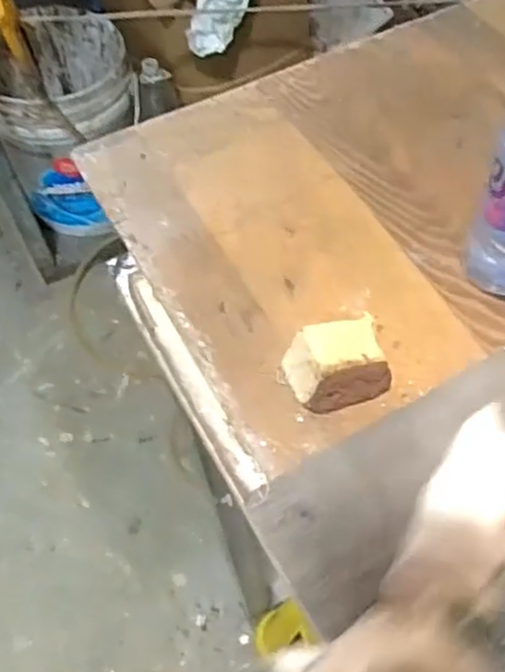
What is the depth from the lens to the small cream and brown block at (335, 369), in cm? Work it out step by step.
Edge pixels: (285, 380), (381, 348)
Actual size parallel to the image plane ~ 6.3 cm
Apparent size = sqrt((381 - 285)**2 + (380 - 348)**2) = 101 px
Focal length ~ 710 px
Depth = focal length * actual size / apparent size = 710 * 6.3 / 101 = 44.3 cm
